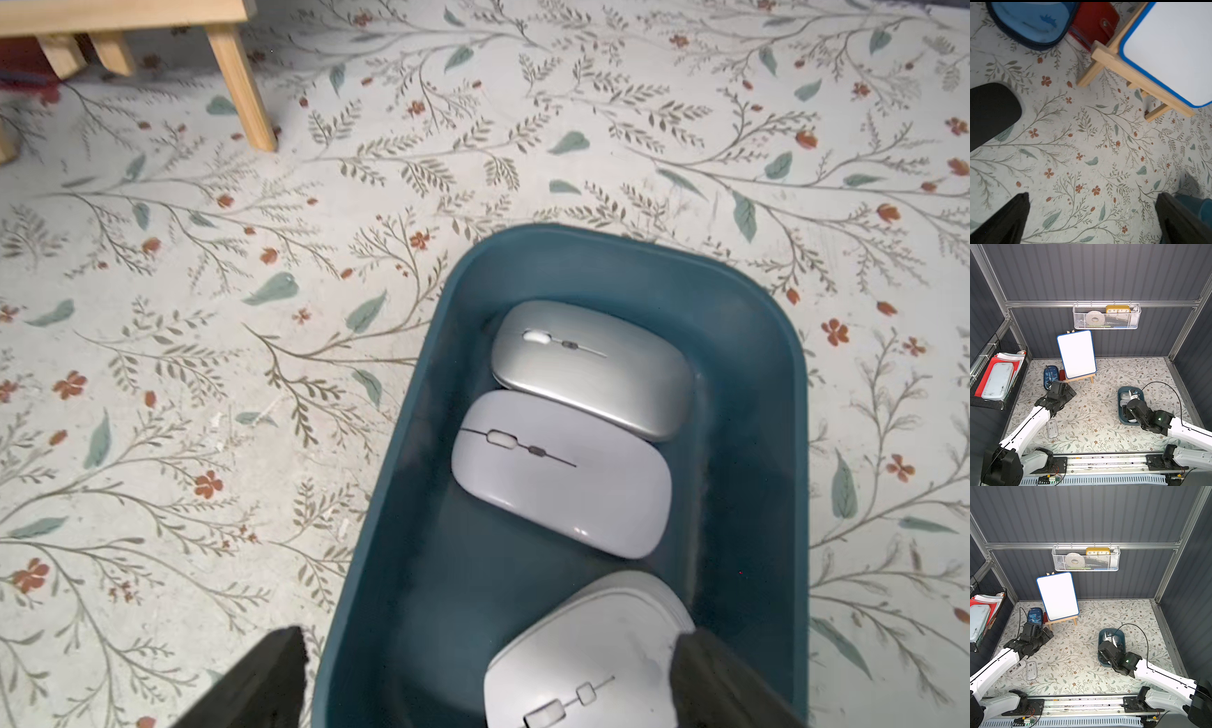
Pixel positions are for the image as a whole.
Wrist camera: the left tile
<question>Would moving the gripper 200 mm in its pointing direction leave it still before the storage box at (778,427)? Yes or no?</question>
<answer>No.</answer>
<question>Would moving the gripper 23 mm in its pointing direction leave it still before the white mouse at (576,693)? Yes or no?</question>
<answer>Yes.</answer>
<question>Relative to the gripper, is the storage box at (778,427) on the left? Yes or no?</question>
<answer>No.</answer>
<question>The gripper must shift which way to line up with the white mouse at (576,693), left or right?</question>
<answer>right</answer>
